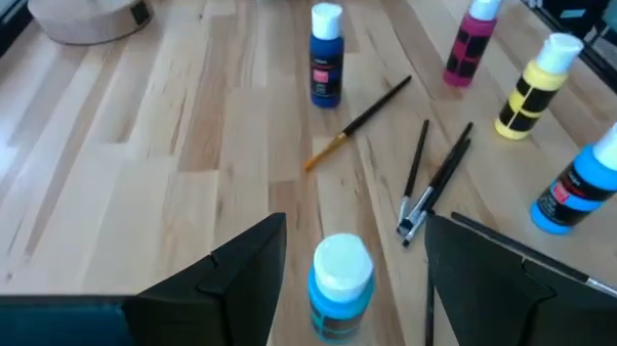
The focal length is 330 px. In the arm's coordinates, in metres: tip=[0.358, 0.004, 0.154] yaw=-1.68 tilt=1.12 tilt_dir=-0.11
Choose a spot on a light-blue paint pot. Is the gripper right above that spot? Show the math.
Light-blue paint pot: at (340, 286)
Spot straight below the gripper: (355, 298)
Offset right in the picture ≈ -0.006 m
Offset up in the picture ≈ 0.004 m
Picture right, in the arm's axes = (cos(yaw), sin(yaw)) = (cos(-1.68), sin(-1.68)) = (-0.109, -0.994)
Picture up, in the arm's axes = (-sin(yaw), cos(yaw)) = (0.994, -0.109)
Move = offset right · picture right + offset up · picture up = -0.006 · (-0.109, -0.994) + 0.004 · (0.994, -0.109) = (0.005, 0.006) m
New position = tip + move = (0.358, 0.004) + (0.005, 0.006) = (0.363, 0.010) m
Length of the move = √(0.005² + 0.006²) = 0.008 m
Lined up (within 0.02 m)? 0.008 < 0.02, so yes
